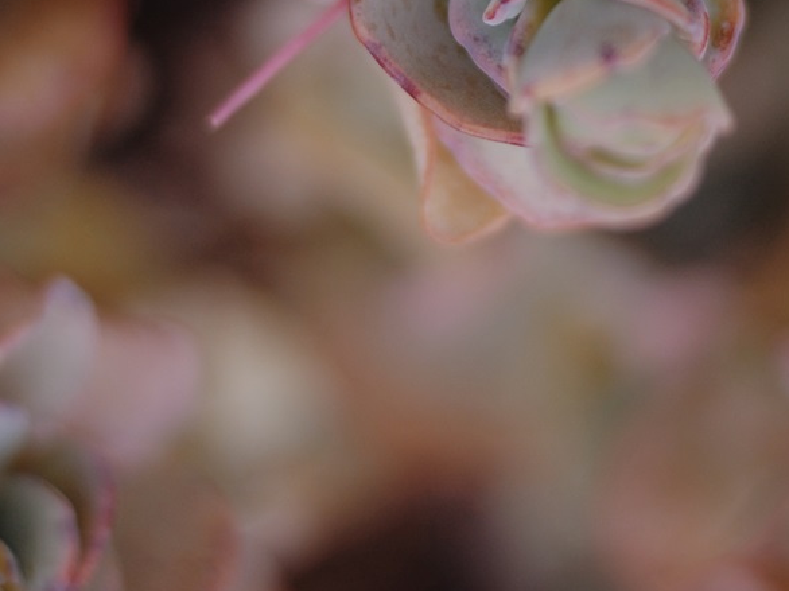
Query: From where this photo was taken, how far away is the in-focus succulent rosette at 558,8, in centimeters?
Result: 21.8
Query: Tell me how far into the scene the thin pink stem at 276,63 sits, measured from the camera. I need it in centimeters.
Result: 23.8
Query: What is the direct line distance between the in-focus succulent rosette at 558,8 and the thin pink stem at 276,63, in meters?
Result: 0.033
